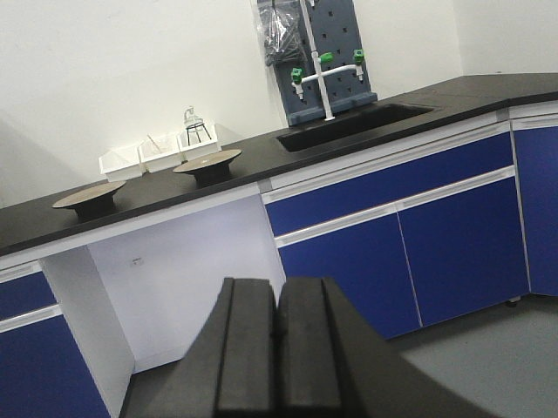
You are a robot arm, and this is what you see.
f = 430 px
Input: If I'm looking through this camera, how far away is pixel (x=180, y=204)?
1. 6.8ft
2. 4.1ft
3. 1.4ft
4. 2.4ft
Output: 2
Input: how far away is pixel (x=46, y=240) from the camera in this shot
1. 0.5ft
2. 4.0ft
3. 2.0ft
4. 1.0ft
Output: 2
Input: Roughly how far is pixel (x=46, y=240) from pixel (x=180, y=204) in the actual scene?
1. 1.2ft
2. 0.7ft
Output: 1
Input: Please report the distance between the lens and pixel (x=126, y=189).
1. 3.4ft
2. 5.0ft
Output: 2
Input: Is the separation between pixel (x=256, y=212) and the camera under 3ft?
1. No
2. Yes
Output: 1
